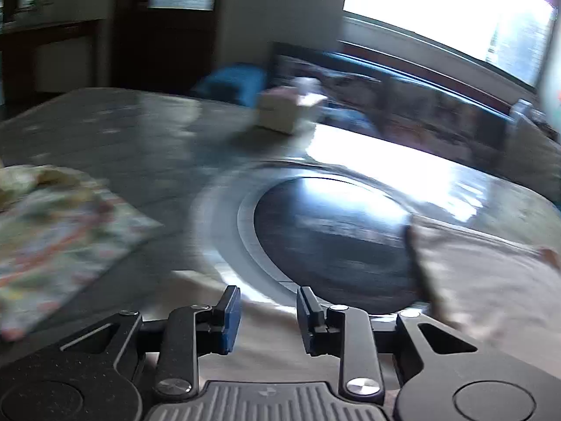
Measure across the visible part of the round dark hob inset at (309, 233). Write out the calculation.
Actual span ≈ 17.4 cm
Opposite edges: (253, 218), (411, 262)
Apparent span = √((411 - 253)² + (262 - 218)²) = 164 px
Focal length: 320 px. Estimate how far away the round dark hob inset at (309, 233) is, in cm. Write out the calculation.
Distance from the camera = focal length × actual span / apparent span = 320 × 17.4 / 164 = 34.0 cm
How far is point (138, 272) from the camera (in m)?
0.239
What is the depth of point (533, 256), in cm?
35.5
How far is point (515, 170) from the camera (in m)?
1.718
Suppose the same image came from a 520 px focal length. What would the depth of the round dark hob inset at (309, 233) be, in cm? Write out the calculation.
Distance from the camera = focal length × actual span / apparent span = 520 × 17.4 / 164 = 55.2 cm
